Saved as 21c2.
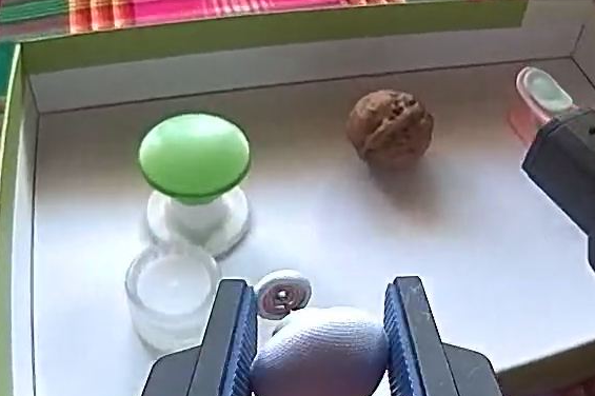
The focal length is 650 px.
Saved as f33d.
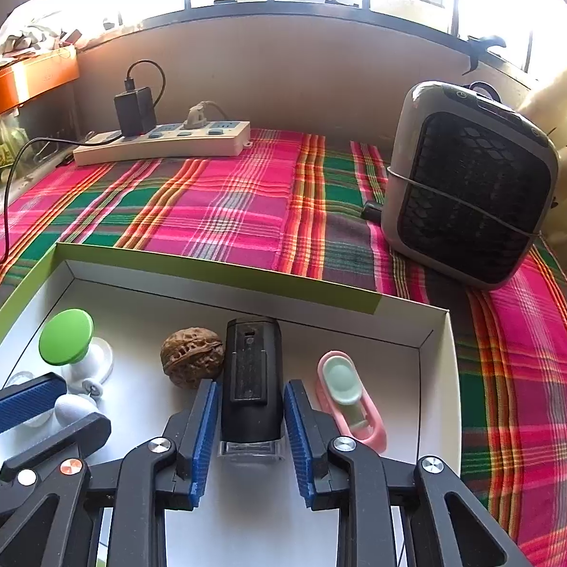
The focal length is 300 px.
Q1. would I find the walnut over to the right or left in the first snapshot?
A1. right

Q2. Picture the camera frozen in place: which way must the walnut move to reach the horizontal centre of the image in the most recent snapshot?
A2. right

